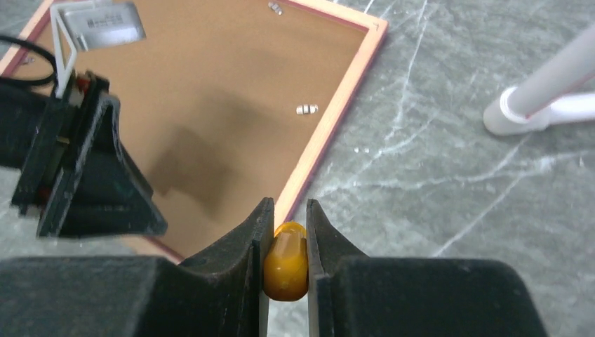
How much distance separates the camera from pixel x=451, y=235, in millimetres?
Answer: The camera is separated from pixel x=451, y=235 by 285 mm.
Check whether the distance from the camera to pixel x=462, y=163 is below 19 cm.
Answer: no
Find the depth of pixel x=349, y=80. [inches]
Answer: In camera coordinates, pixel x=349, y=80 has a depth of 12.4 in.
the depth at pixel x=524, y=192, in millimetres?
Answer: Pixel x=524, y=192 lies at roughly 283 mm from the camera.
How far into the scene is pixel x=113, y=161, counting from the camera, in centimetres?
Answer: Pixel x=113, y=161 appears at a camera distance of 20.9 cm.
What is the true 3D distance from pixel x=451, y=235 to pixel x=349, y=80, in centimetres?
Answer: From pixel x=451, y=235 to pixel x=349, y=80 it is 18.2 cm.
